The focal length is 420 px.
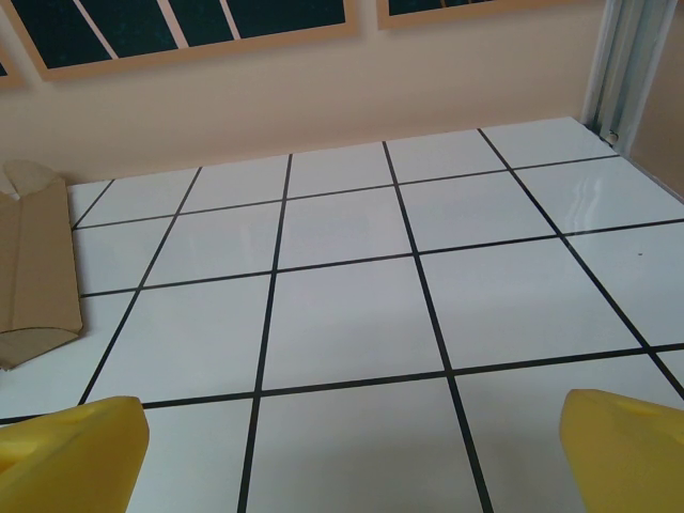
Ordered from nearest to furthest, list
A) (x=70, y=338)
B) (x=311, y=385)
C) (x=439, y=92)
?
1. (x=311, y=385)
2. (x=70, y=338)
3. (x=439, y=92)

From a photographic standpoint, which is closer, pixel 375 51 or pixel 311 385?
pixel 311 385

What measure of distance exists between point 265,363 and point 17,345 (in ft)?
0.51

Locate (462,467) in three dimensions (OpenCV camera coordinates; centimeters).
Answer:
(5.1, 8.7, 17.7)

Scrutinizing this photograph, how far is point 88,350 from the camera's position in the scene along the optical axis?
0.860 ft

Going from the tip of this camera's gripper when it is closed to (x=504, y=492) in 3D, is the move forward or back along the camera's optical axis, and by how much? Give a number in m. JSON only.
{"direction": "forward", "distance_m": 0.074}

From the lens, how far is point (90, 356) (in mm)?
257

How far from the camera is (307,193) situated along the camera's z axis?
0.38 m

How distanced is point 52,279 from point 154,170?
0.20 metres

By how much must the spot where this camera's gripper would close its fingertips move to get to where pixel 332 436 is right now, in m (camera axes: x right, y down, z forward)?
(-0.006, 0.047, 0.103)

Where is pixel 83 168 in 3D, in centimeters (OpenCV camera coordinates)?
(-30.1, -10.8, 48.8)

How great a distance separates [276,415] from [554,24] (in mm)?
442

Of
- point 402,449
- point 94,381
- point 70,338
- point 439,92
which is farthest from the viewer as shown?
point 439,92

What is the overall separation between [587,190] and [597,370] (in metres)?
0.18

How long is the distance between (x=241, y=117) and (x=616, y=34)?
38.5cm

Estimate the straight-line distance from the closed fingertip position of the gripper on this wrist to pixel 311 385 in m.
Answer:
0.13

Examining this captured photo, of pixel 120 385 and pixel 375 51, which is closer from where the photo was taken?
pixel 120 385

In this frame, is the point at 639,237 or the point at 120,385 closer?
the point at 120,385

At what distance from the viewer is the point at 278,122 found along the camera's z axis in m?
0.46

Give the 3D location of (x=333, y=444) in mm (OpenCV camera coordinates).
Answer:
(-4, 84, 193)

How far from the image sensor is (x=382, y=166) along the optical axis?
40.3 centimetres

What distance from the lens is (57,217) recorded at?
1.314 feet

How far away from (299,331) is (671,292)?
21.3 centimetres

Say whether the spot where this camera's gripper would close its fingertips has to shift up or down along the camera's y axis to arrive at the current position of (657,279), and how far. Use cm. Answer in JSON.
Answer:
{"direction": "up", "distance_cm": 2.4}

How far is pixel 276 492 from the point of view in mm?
180

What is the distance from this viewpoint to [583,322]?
0.23 m

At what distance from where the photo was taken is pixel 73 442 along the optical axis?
72 mm
